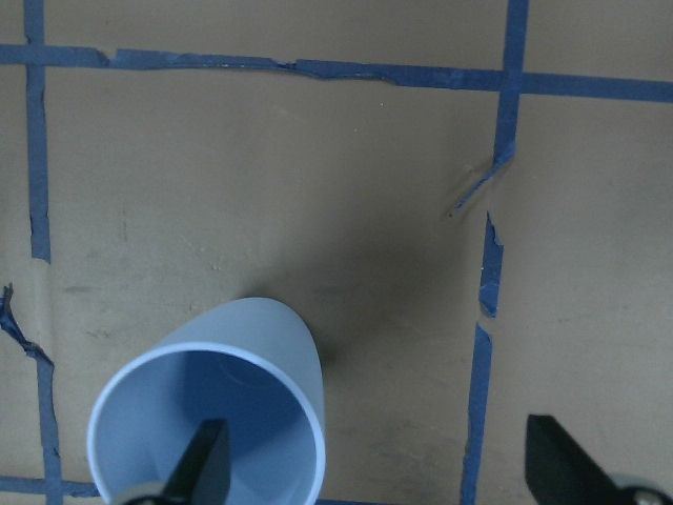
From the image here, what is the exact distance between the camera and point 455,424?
265 millimetres

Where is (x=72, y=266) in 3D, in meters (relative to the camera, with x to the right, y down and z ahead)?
(-0.143, 0.009, 0.255)

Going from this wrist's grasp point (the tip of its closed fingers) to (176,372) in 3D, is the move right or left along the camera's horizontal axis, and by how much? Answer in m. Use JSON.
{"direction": "left", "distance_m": 0.087}

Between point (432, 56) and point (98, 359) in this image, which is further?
point (98, 359)

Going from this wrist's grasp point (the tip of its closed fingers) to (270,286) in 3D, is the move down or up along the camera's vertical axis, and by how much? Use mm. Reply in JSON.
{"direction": "up", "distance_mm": 40}

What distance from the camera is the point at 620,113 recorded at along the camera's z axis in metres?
0.236

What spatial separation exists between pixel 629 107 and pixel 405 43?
113 mm

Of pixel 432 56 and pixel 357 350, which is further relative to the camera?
pixel 357 350

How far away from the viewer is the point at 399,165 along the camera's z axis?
24.3 cm

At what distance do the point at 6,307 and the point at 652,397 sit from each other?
0.350 metres

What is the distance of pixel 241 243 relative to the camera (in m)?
0.251

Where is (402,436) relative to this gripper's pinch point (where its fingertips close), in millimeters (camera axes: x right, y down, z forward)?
(22, 42, 107)

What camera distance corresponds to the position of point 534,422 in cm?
13.9

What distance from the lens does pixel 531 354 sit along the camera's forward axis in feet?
0.845

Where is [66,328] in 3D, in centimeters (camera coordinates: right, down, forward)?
(-14.9, 4.3, 26.1)

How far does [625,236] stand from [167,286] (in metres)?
0.237

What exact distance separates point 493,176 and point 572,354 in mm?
104

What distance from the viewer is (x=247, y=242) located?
0.823 ft

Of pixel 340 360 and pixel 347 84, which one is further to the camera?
pixel 340 360

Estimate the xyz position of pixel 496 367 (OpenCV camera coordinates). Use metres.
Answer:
(0.082, 0.063, 0.259)

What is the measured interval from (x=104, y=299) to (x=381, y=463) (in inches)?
6.88

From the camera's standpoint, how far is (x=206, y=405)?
23.9 centimetres

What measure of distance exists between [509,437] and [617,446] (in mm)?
60

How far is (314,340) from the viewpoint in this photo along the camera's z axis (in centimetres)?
25.9

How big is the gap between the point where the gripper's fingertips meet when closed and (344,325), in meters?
0.100
